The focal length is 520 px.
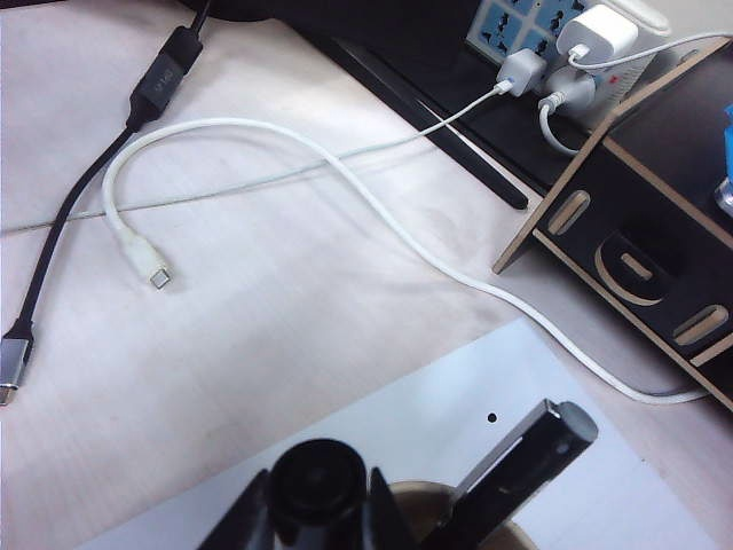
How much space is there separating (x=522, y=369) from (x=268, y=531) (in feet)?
0.727

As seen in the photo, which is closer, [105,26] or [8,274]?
[8,274]

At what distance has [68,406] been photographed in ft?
0.704

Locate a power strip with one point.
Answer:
(550,47)

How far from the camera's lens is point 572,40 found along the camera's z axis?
1.250 feet

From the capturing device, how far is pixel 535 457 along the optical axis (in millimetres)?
120

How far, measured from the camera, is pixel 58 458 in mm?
202

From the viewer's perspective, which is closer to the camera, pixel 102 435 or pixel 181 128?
pixel 102 435

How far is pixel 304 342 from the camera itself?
0.856 ft

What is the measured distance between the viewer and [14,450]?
0.200m

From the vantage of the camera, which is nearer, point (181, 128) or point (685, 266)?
point (685, 266)

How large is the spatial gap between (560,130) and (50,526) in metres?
0.425

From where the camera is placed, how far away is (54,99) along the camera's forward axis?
0.313 metres

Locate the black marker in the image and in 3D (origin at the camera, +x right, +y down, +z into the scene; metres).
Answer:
[323, 487], at (-0.009, 0.037, 0.091)

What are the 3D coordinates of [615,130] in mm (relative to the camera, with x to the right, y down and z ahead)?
(112, -66, 242)

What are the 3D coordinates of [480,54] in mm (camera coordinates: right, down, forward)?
(99, -202, 482)

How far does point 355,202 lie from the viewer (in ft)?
1.080

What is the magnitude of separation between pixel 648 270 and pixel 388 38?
0.217 m

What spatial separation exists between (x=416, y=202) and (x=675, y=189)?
155 mm
